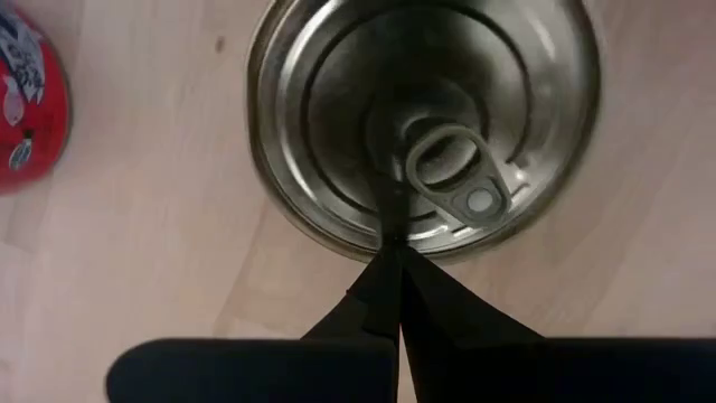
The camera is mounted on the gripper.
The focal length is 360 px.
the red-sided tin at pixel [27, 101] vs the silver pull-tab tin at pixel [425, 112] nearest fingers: the silver pull-tab tin
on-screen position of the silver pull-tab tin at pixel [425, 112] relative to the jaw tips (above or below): above
